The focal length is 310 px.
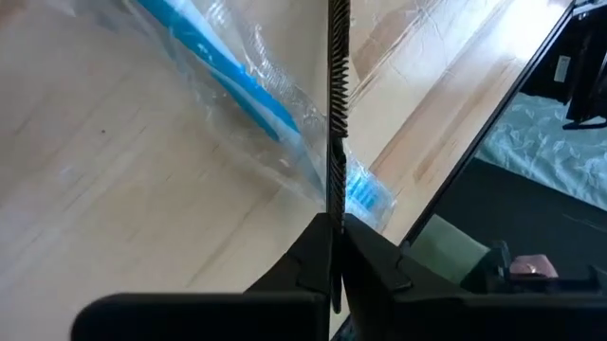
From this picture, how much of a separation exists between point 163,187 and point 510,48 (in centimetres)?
25.4

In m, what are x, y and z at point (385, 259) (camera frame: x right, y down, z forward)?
(0.018, 0.019, 0.068)

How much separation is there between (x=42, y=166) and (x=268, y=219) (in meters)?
0.07

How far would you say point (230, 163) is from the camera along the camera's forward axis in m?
0.10

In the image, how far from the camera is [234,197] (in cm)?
10.8

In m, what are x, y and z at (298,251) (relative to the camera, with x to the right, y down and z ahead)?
(-0.002, 0.018, 0.072)

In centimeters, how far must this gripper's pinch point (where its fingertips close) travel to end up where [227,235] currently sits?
3.9

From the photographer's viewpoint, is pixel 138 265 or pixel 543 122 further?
pixel 543 122

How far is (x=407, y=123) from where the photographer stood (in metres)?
0.17

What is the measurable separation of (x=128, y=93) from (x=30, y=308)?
0.201 ft

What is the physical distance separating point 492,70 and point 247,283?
21.8 centimetres

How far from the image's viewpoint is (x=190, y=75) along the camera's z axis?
0.266ft

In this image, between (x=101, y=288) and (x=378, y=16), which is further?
(x=378, y=16)

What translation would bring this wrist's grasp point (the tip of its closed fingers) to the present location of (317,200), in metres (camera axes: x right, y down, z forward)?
(-0.005, -0.006, 0.032)

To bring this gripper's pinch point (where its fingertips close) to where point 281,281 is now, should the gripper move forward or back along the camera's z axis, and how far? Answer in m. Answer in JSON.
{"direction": "back", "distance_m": 0.050}

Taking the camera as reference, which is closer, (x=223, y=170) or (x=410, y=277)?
(x=410, y=277)

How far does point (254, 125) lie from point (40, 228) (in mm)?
62

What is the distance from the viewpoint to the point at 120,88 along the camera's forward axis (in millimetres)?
72

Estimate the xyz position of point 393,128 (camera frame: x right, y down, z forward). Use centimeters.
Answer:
(4.6, -2.3, 16.1)

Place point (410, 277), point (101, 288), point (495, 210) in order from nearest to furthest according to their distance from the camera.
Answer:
point (410, 277)
point (101, 288)
point (495, 210)

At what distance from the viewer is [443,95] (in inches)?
7.20

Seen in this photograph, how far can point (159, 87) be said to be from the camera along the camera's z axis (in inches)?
3.04

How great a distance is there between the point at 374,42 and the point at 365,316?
4.05 inches

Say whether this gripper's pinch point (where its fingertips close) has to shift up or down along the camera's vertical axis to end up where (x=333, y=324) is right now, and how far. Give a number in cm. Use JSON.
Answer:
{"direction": "down", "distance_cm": 8.3}

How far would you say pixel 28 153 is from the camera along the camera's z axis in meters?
0.07

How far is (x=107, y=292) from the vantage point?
0.09 m

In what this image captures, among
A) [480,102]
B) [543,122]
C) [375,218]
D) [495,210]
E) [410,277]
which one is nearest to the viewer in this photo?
[410,277]
